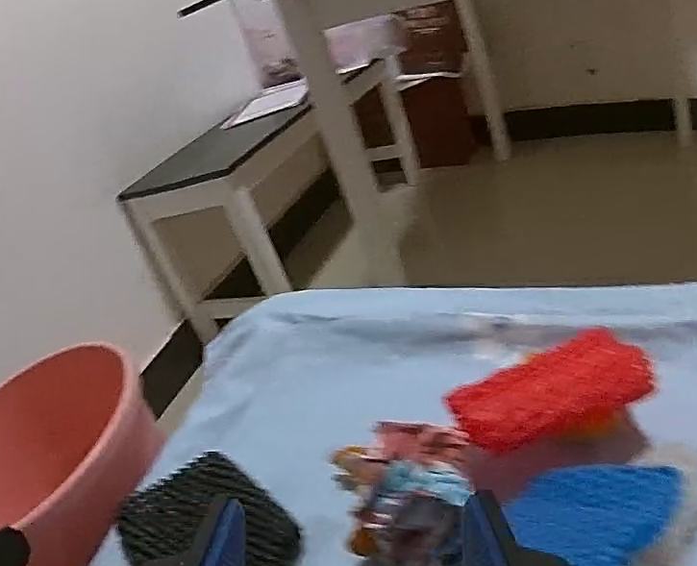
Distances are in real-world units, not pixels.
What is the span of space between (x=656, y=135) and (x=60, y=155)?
1.696m

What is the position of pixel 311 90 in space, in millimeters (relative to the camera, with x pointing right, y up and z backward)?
(-54, 288, -851)

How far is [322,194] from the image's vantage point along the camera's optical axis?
195.5 cm

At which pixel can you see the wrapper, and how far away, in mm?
(410, 515), 216 mm

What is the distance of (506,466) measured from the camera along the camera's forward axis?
273 millimetres

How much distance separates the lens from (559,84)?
1.799 meters

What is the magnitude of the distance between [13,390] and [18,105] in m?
0.754

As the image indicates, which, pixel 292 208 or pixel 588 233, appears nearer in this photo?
pixel 588 233

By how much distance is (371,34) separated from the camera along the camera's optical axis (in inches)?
64.66

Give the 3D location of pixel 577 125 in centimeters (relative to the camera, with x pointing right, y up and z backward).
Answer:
(75.5, 54.4, -182.9)

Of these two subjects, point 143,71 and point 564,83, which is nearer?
point 143,71

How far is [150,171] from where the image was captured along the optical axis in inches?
50.70

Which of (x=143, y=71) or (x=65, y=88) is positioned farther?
(x=143, y=71)

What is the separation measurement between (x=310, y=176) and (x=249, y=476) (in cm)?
166.5

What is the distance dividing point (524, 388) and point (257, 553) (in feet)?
0.486

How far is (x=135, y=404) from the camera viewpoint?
0.377m

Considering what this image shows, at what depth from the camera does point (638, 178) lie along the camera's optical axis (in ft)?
4.926

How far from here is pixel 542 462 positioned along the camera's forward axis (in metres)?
0.267
